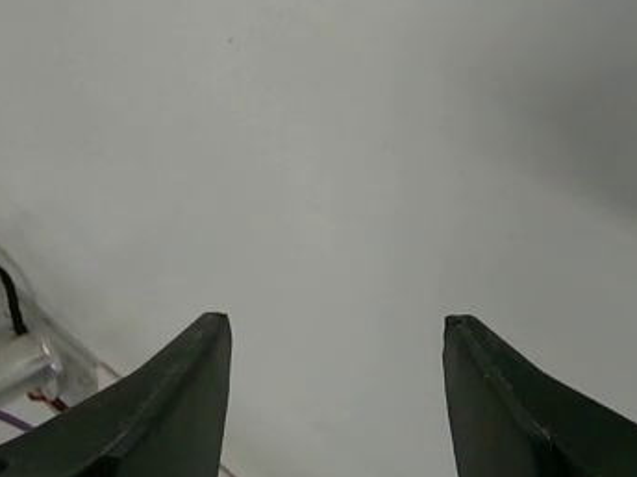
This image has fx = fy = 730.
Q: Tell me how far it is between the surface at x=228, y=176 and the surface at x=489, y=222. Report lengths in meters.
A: About 0.164 m, straight-line.
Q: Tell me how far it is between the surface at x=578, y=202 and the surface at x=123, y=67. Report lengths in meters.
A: About 0.286 m, straight-line.
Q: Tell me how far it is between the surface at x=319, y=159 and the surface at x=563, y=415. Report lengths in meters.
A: About 0.270 m, straight-line.
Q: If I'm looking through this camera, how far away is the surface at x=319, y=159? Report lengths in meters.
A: Depth: 0.352 m.
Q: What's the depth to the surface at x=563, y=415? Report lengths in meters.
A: 0.091 m or so.
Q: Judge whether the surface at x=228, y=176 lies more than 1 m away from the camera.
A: no
